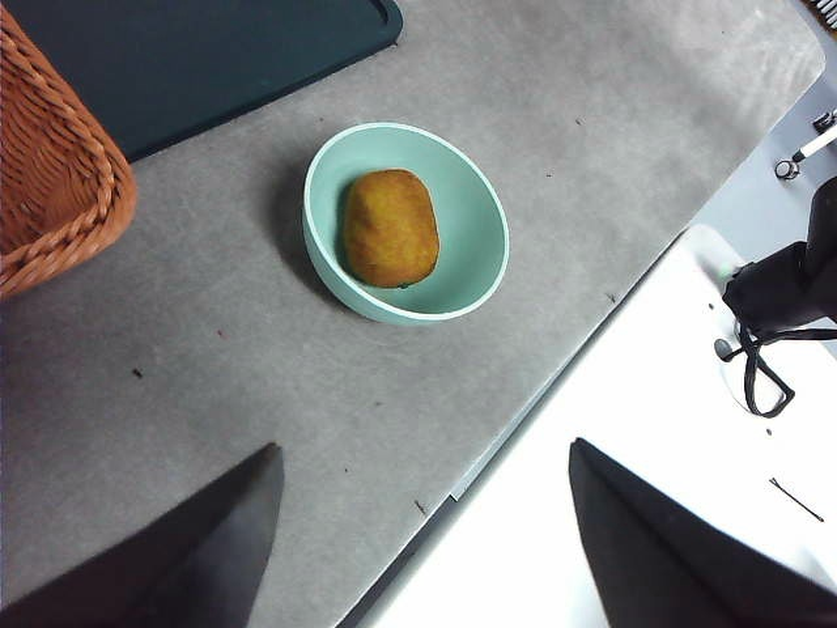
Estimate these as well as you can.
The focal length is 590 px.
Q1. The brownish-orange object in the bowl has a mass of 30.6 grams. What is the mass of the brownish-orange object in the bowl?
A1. 30.6 grams

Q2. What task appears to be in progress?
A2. A gripper appears to be positioned to pick up an object from a bowl or to have just placed it there.

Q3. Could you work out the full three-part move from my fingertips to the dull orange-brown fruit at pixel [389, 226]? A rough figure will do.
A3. 2 centimeters left, 0 centimeters up and 22 centimeters forward to get there.

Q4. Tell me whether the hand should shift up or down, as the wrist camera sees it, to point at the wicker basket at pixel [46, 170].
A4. Head up to aim at the wicker basket at pixel [46, 170].

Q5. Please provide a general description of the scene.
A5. A pale teal bowl holding a brownish-orange, rounded object rests on a grey surface. Part of a woven basket and a dark, flat item with a rounded corner are visible at the upper left. Two dark gripper fingers appear at the bottom, and a white surface with a black object and a dark cord lies to the right.

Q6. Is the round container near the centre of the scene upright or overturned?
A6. Upright

